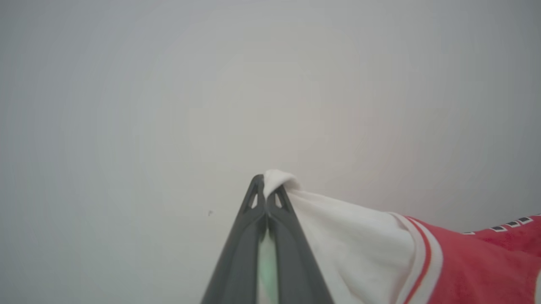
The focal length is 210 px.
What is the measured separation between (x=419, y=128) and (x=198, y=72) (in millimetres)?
416

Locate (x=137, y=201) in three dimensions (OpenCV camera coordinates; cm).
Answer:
(-22.6, 9.7, 34.9)

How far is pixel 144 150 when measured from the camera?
0.339 m

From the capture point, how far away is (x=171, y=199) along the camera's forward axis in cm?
35.3

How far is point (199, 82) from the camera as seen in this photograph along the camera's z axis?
34.5 cm

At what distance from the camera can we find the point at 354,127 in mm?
382

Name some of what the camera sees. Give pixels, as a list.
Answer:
- garment (473, 266)

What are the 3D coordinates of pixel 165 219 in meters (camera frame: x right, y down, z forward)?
(-0.183, 0.131, 0.357)

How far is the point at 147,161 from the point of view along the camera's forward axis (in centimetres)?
34.1

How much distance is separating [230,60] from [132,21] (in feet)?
0.558

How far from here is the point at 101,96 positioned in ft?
1.074

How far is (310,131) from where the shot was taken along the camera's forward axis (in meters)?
0.372

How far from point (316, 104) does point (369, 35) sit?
0.512 feet

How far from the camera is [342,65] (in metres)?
0.367

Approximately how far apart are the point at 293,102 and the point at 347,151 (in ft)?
0.427
